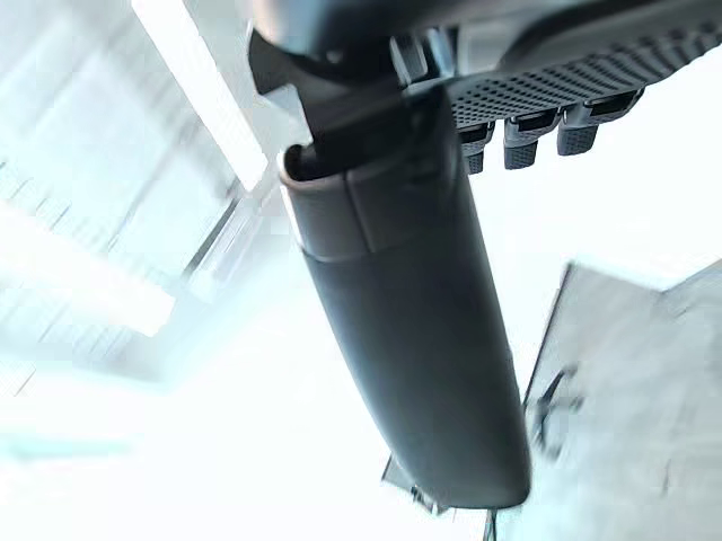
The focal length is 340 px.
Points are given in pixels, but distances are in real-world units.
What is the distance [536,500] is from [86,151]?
112.84 inches

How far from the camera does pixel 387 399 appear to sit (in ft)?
0.257

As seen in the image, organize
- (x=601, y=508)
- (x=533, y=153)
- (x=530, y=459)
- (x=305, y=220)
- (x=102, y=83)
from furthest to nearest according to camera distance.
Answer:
(x=102, y=83)
(x=601, y=508)
(x=533, y=153)
(x=530, y=459)
(x=305, y=220)

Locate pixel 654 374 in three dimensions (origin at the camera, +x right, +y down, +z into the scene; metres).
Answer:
(0.937, 0.327, 1.117)

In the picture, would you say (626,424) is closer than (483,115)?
No

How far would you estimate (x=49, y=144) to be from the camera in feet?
5.823

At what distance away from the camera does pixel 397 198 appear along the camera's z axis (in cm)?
5.6

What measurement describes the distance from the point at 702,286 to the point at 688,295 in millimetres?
51

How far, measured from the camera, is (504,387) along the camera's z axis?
3.05 inches

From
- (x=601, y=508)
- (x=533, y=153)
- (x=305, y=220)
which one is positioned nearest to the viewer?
(x=305, y=220)

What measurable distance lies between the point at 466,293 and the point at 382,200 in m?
0.025

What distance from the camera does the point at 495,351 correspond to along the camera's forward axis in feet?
0.241

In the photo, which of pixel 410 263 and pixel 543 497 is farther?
pixel 543 497

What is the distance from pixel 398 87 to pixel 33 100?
97.51 inches

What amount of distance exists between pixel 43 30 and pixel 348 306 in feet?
8.159

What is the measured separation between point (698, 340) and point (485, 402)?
1359 mm

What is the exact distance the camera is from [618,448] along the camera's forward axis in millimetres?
1117

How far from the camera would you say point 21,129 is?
165.7 cm

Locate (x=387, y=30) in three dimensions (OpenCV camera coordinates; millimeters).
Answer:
(2, -32, 45)

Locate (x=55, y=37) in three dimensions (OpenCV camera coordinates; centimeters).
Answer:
(-155.4, -117.7, 162.4)

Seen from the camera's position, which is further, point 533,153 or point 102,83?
point 102,83

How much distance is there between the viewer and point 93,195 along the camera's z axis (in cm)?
203.9

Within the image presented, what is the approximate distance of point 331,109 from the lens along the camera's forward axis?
0.052 meters
